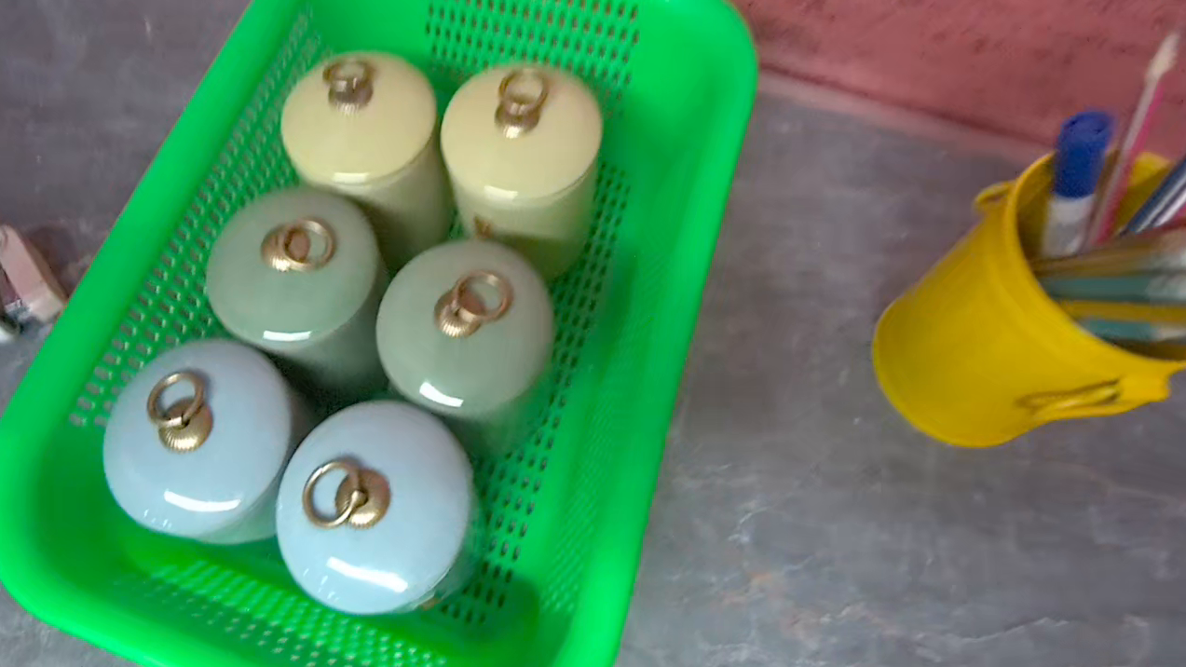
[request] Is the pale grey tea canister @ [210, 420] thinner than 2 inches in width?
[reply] Nope
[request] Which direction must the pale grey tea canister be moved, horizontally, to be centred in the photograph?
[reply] right
